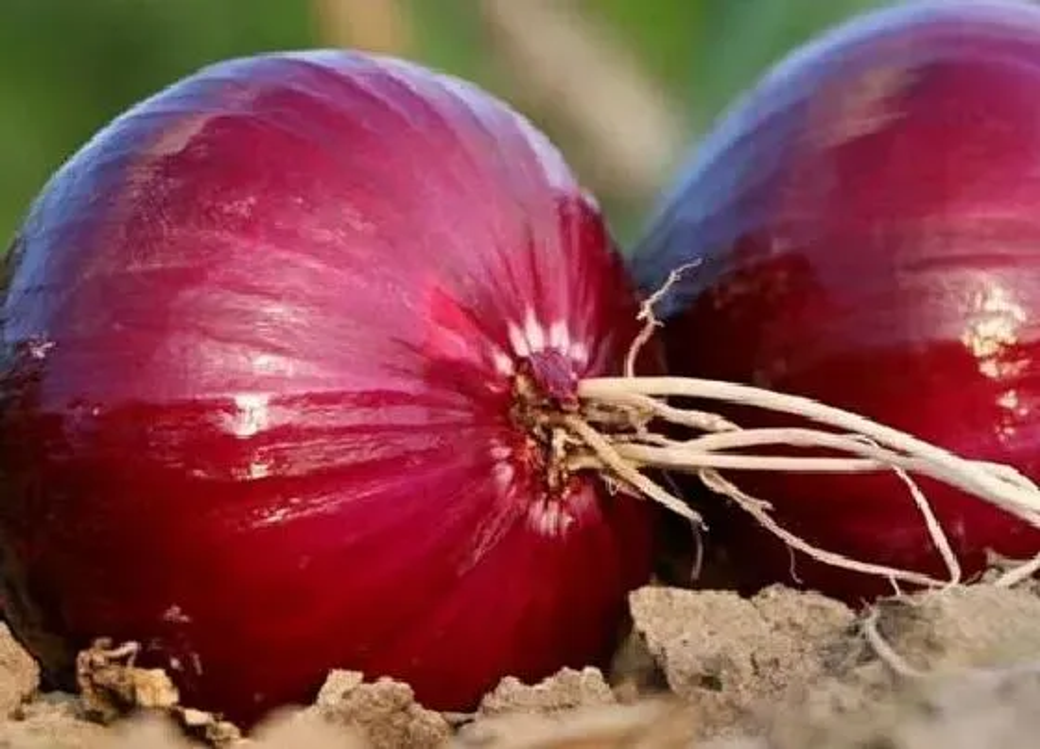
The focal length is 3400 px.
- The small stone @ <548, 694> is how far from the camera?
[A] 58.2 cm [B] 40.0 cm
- [B] 40.0 cm
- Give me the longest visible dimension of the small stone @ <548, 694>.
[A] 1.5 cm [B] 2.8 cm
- [A] 1.5 cm
